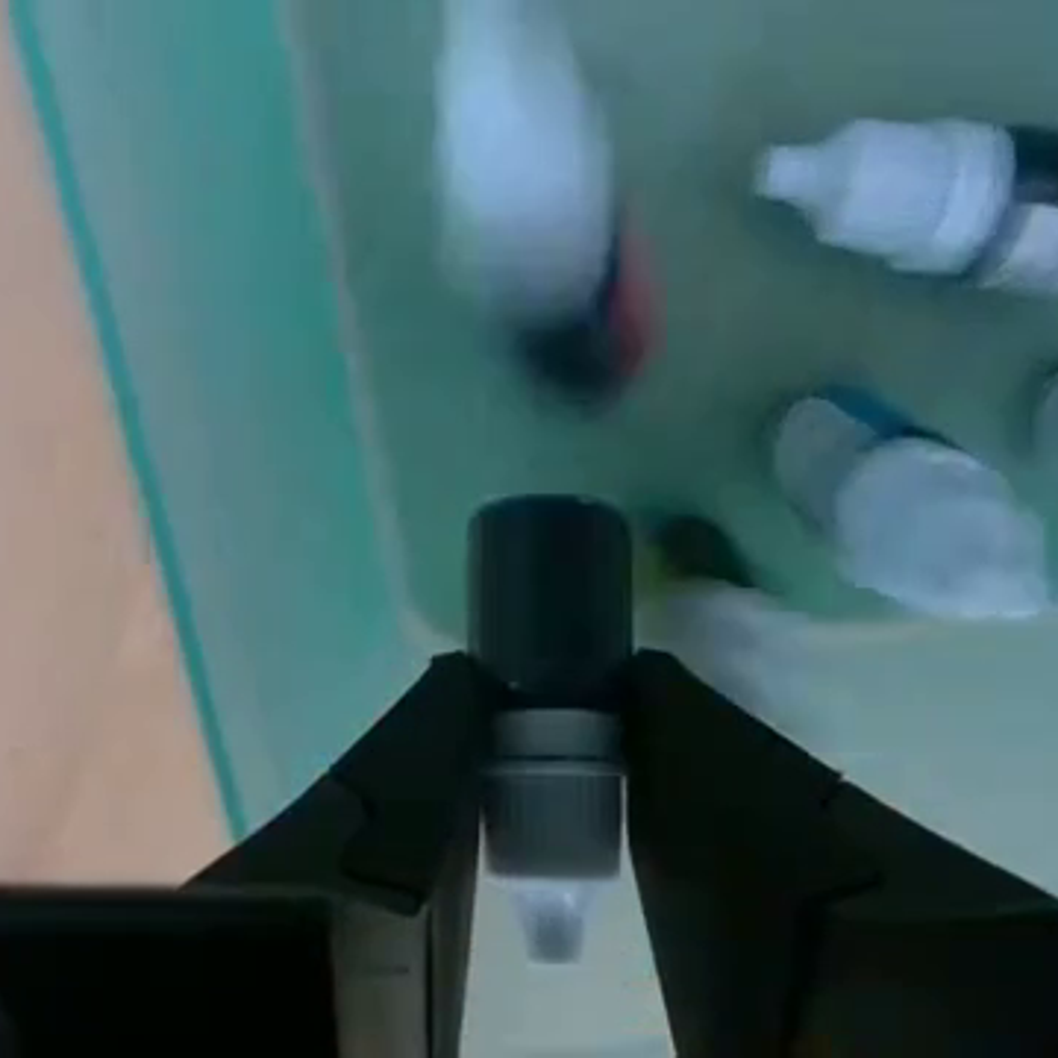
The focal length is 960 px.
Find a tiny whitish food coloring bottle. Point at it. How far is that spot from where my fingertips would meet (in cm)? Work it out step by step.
Where the fingertips would meet: at (528, 706), depth ≈ 11.0 cm
Tiny whitish food coloring bottle: at (1035, 210), depth ≈ 10.3 cm
Ahead = object depth − fingertip depth = 10.3 − 11.0 = -0.7 cm
Right of the fingertips ≈ 5.5 cm
Down from the fingertips ≈ -5.5 cm
Total distance = √(ahead² + right² + down²) = √((-0.7)² + 5.5² + (-5.5)²) = 7.8 cm
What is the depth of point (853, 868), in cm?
6.1
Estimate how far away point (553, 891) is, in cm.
9.3
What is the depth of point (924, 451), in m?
0.11
